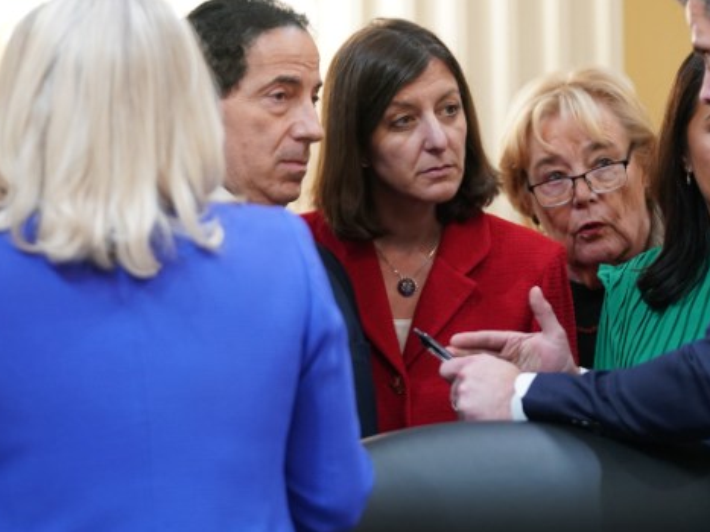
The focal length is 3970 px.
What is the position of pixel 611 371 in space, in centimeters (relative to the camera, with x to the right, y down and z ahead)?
(33, 13, 506)

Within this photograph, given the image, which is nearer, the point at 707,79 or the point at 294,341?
the point at 294,341

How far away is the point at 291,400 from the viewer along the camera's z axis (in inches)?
168

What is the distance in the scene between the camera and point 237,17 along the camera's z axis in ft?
22.6

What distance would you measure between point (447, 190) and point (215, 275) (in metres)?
2.69

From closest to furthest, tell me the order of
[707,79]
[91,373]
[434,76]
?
[91,373]
[707,79]
[434,76]

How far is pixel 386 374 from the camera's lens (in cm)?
661

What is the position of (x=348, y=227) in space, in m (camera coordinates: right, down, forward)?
(-0.01, -0.07, 6.90)

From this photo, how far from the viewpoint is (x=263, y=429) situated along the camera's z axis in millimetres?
4188

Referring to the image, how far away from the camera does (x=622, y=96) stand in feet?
26.6

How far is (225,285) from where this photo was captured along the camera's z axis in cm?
420

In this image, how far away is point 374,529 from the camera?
15.0 feet

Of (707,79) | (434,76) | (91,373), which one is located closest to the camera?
(91,373)

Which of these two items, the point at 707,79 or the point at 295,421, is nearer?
the point at 295,421

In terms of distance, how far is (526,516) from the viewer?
457 cm

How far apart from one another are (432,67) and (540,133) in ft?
3.42

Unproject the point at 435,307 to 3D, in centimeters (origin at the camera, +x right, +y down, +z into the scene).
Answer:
(14, 7, 671)

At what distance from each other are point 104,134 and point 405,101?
2.83m

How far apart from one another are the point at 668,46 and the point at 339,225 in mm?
3546

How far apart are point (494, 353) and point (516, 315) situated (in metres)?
0.53

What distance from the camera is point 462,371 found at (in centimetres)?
539

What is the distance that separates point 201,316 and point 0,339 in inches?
8.4

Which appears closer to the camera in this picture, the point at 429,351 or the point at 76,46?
the point at 76,46
